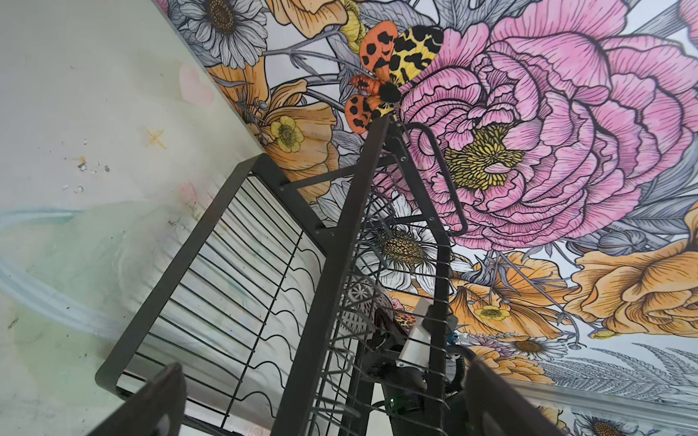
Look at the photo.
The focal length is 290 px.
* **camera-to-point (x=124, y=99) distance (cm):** 29.4
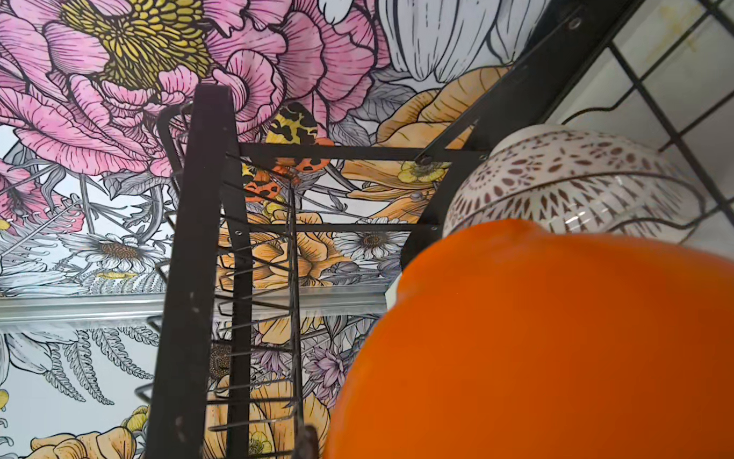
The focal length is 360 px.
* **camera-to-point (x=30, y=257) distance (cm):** 44.9
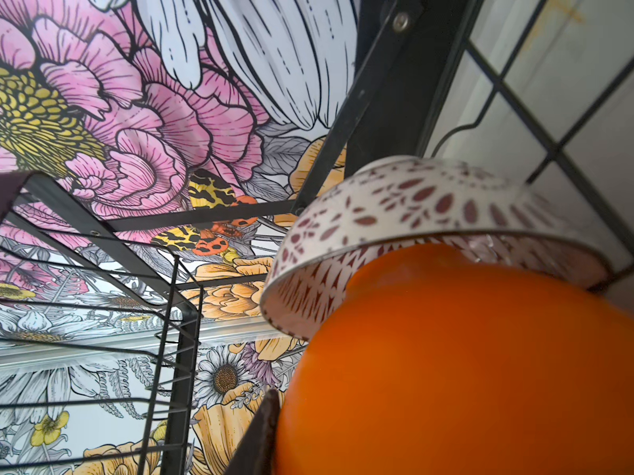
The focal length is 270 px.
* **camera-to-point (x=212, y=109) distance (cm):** 20.1
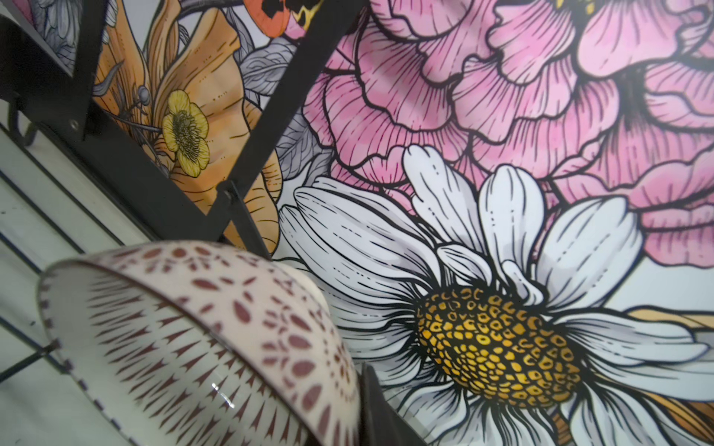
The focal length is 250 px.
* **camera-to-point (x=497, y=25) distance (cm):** 12.4
